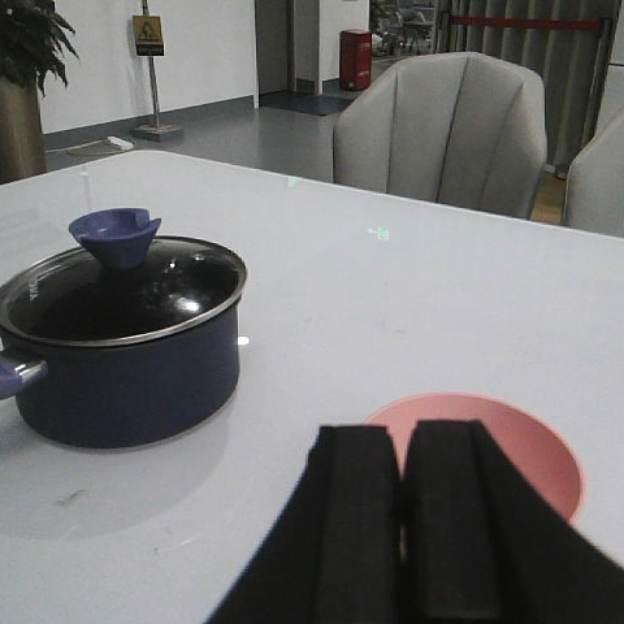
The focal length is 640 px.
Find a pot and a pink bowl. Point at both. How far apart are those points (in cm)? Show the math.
Pot: at (117, 330), depth ≈ 40.9 cm
Pink bowl: at (536, 449), depth ≈ 39.9 cm
Difference in the image plane ≈ 27.4 cm
Depth difference = 40.9 - 39.9 = 1.0 cm
Total distance = √(difference in the image plane² + depth difference²) = √(27.4² + 1.0²) = 27.4 cm
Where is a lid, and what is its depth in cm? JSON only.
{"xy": [68, 299], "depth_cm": 43.6}
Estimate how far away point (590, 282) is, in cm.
74.5
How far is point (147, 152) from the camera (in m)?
1.141
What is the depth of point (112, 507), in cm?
39.7
